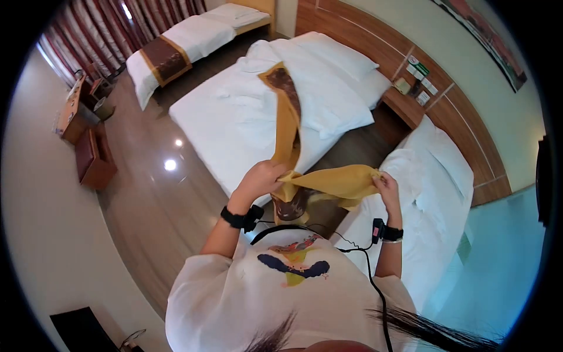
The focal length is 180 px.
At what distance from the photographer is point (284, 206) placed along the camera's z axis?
54.0 centimetres

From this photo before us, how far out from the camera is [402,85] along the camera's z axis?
1.224 metres

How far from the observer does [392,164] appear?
3.716 feet

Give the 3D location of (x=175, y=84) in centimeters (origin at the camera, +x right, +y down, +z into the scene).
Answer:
(-107.2, -103.6, 147.2)

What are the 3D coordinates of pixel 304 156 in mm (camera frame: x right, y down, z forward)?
(184, -174, 1186)

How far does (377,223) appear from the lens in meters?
0.427

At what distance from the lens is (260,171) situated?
37.9cm

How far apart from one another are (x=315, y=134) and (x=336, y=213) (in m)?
0.646

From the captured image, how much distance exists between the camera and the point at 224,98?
122.5cm

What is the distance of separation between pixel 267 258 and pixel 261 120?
41.95 inches

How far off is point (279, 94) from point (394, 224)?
812mm

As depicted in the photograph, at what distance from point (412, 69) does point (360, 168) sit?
157.5cm

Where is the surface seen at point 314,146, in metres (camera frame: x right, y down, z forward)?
(0.255, -0.237, 1.170)

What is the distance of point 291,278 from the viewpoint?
0.816 feet

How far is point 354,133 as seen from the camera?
4.729 ft

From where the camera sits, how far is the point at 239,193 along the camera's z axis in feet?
1.262

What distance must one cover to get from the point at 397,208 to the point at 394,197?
35 mm

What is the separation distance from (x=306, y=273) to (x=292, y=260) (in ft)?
0.129
